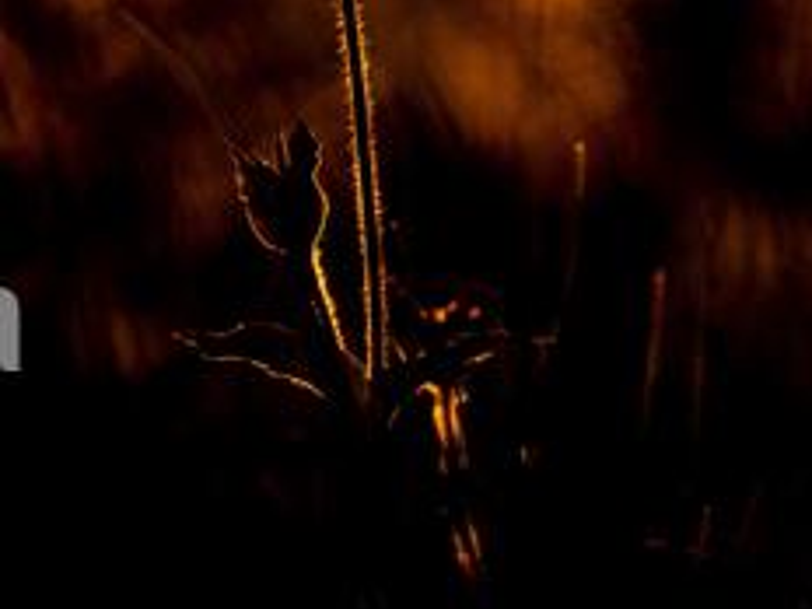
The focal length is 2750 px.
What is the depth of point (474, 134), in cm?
84.0
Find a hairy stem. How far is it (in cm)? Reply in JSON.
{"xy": [362, 110], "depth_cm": 70.5}
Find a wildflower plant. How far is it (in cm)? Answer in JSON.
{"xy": [285, 183], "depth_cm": 69.4}
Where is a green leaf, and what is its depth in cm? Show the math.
Pixel: (285, 194)
Endpoints: (285, 134), (285, 253)
Size in pixels = 253 - 134 = 119 px
Real size ≈ 3.0 cm
Depth = focal length · real size / size in pixels = 2750 · 3.0 / 119 = 69.3 cm
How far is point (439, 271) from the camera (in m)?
0.83
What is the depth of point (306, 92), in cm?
83.9
